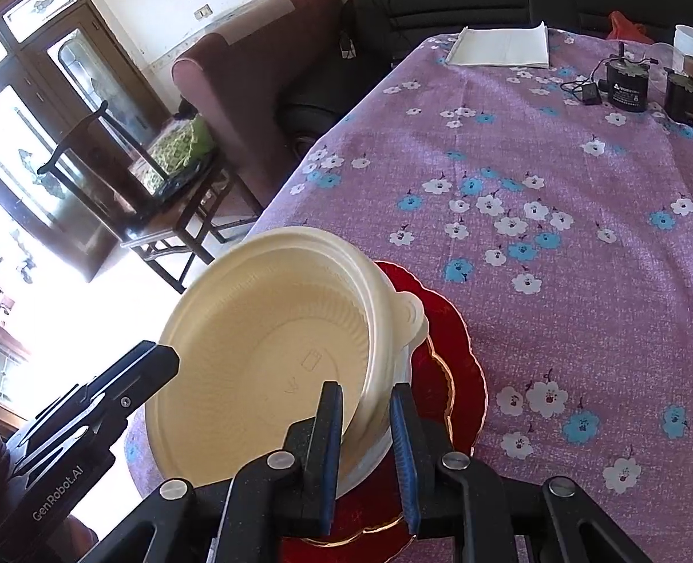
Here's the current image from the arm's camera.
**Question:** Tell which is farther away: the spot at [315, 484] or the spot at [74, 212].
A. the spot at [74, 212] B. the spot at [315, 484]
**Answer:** A

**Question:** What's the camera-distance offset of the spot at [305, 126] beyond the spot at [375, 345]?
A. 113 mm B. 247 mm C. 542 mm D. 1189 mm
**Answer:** D

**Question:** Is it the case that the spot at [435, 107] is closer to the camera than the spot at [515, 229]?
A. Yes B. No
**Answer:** B

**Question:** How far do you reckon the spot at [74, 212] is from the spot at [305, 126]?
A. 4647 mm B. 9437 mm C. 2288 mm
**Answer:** C

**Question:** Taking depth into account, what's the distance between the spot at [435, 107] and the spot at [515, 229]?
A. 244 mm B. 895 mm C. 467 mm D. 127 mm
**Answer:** A

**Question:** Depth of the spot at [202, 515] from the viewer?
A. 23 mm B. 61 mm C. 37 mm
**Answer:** B

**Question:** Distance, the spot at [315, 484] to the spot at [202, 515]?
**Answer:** 28 mm

